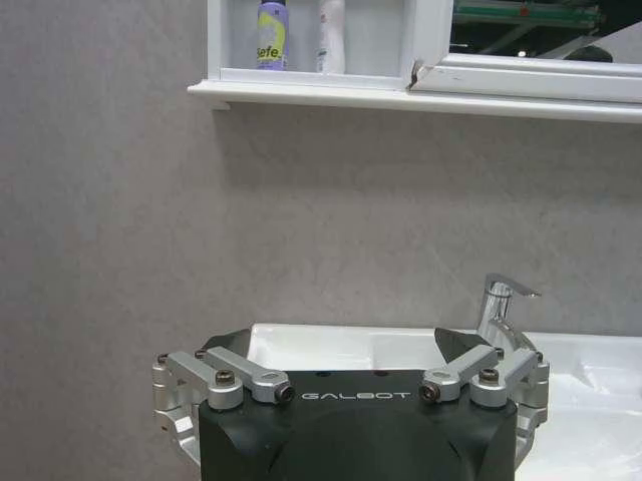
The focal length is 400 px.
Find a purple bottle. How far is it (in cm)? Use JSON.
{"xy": [273, 50], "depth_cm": 55.3}
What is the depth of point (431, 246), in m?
0.69
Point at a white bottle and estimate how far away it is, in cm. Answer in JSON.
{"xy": [331, 59], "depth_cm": 57.5}
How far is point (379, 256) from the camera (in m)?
0.69
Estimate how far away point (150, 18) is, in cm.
61.7
